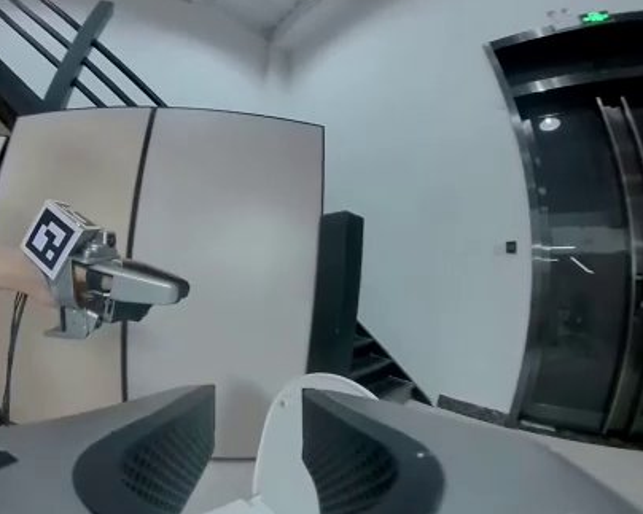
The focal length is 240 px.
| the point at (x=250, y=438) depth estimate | 99 cm. |
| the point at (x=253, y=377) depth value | 102 cm. |
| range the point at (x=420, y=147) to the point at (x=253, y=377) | 244 cm. |
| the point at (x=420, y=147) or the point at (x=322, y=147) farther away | The point at (x=420, y=147). |
